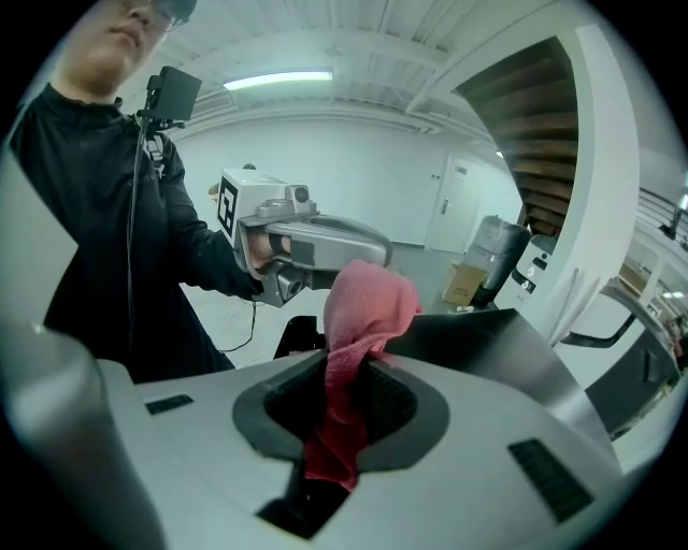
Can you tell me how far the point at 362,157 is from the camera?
8.273 feet

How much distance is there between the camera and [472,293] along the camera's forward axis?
1607 mm

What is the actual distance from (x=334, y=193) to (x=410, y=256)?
185.6cm

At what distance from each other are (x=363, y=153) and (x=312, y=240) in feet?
10.387

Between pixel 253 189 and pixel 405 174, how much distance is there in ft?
10.873

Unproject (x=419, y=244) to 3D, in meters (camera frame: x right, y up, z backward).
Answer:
(1.732, 0.591, -3.342)

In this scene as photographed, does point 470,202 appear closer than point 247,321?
No

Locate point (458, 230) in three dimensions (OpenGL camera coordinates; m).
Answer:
(2.653, 0.923, -3.148)

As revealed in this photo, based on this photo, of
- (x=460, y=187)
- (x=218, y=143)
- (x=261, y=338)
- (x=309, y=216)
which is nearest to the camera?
(x=309, y=216)

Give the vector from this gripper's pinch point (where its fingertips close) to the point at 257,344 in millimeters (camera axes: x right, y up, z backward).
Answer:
(-829, -680, -1336)

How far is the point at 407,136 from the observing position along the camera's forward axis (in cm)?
230.6

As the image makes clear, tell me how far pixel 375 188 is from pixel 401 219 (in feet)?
2.665

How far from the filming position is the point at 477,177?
2.536m

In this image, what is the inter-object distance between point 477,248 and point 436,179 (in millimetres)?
1740

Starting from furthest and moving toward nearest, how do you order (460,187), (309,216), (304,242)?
(460,187)
(309,216)
(304,242)

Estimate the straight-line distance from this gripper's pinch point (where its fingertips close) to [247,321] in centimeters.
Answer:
195.6

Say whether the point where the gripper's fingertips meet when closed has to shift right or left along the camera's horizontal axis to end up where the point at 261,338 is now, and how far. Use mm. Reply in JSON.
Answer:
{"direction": "left", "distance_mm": 809}

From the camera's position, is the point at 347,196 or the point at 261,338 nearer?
the point at 261,338

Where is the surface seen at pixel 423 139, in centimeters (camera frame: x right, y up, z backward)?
(150.4, 242.8, -230.3)

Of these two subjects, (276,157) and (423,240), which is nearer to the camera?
(276,157)

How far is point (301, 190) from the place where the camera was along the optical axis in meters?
0.166

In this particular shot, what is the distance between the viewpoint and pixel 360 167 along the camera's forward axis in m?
2.607

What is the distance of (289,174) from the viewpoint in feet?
8.673

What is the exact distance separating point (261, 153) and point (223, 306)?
2.684 m

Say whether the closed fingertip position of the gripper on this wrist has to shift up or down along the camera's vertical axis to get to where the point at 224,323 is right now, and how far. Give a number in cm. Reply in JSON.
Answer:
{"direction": "down", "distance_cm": 55.5}

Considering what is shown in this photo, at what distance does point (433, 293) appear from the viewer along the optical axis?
6.620ft

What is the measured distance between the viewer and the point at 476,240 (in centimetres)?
177.4
